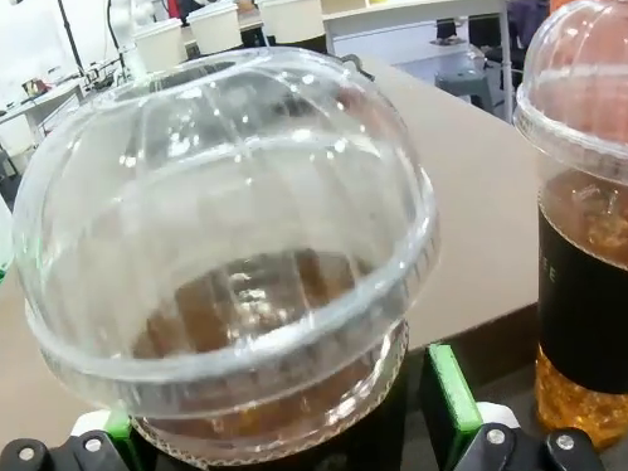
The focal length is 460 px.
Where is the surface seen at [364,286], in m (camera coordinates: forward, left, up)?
(0.077, -0.009, -0.009)

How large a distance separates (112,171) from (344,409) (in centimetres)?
6.4

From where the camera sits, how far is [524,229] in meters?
0.317

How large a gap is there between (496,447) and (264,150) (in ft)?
0.253

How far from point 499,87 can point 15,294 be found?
301.8 centimetres

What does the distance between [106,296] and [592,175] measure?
0.123m

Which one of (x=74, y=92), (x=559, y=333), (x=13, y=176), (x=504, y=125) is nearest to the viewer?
(x=559, y=333)

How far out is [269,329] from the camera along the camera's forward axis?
74 mm

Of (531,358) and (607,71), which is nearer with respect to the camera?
(607,71)

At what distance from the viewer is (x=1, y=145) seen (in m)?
3.545

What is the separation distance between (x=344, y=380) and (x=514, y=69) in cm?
291.0

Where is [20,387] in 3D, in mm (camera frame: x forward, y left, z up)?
(276, 217, -114)

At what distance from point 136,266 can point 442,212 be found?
0.313m

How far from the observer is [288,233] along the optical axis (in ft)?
0.252

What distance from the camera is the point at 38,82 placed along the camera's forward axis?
6.557ft

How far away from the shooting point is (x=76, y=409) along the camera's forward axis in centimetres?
25.2

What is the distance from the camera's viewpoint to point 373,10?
1.704 meters

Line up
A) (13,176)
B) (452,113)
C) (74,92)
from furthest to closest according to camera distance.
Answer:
(13,176), (74,92), (452,113)

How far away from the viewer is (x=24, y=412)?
0.255 metres

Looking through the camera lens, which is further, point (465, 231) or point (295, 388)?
point (465, 231)

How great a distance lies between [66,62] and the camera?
2236 millimetres

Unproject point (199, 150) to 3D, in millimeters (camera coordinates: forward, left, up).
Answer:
(78, 20, 15)

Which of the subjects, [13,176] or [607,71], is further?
[13,176]
